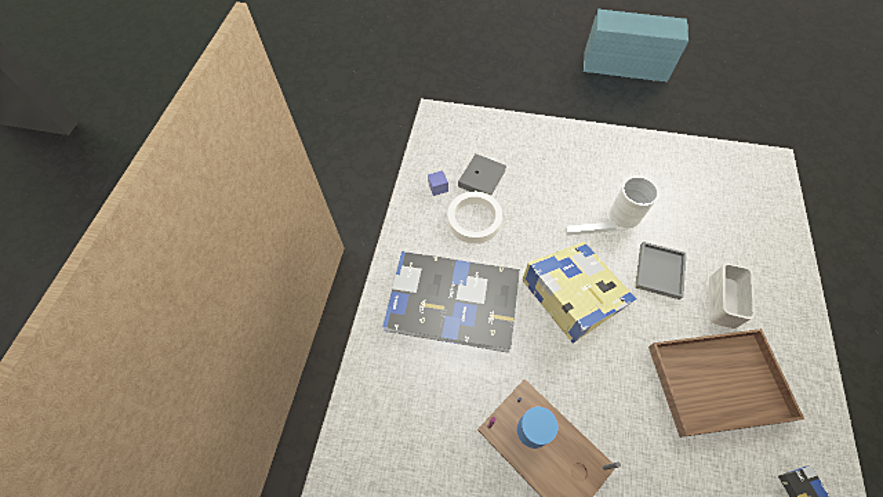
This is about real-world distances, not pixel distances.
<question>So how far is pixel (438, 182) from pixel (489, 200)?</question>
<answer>roughly 4 inches</answer>
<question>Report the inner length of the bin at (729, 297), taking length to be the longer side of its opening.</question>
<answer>roughly 3 inches</answer>
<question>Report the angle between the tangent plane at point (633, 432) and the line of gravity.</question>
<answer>roughly 90°</answer>
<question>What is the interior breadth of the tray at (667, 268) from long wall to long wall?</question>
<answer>roughly 3 inches</answer>
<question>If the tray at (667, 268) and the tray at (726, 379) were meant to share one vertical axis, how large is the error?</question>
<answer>roughly 8 inches</answer>
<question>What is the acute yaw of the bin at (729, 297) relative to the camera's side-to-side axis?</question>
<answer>roughly 75°</answer>
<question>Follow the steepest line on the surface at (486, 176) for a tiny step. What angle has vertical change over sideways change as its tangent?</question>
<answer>roughly 1°</answer>
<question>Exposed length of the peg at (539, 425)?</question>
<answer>roughly 2 inches</answer>
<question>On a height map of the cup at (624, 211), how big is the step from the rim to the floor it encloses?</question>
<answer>roughly 3 inches</answer>
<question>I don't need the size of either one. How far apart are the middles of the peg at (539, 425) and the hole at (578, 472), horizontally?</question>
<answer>roughly 3 inches</answer>
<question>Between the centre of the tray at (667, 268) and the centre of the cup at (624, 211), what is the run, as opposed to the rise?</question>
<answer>roughly 5 inches</answer>
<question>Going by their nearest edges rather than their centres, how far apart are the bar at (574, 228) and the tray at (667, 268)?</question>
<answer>roughly 2 inches</answer>
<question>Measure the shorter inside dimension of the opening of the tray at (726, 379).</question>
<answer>roughly 5 inches</answer>
